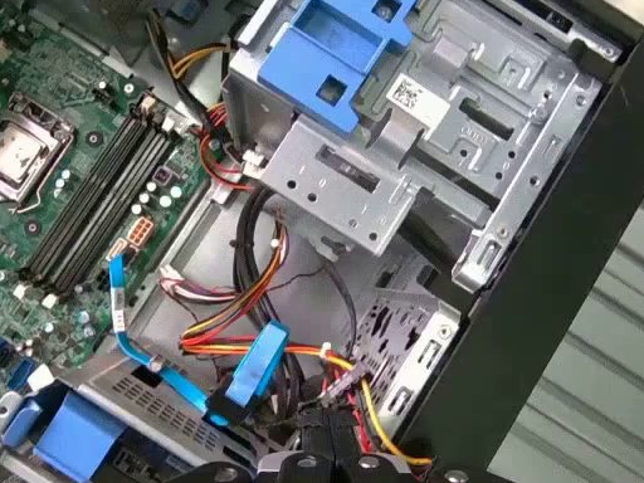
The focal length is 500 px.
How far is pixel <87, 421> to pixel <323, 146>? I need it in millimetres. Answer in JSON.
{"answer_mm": 149}
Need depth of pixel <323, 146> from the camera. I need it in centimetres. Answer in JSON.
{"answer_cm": 18.6}
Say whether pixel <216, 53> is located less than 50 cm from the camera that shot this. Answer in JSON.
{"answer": true}
